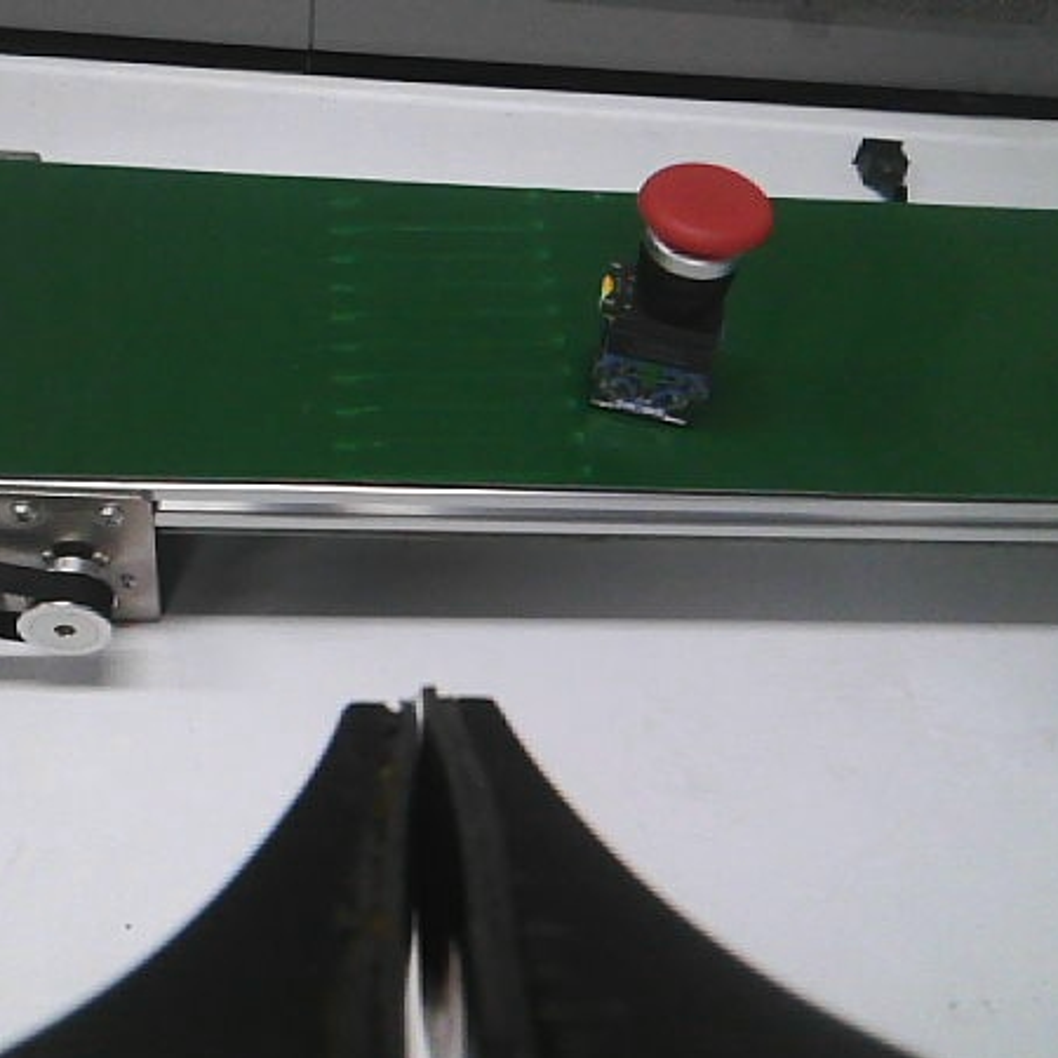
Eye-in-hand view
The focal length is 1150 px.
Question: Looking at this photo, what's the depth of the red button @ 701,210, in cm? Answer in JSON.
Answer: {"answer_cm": 33.5}

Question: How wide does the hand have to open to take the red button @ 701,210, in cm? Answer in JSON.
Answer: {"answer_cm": 3.9}

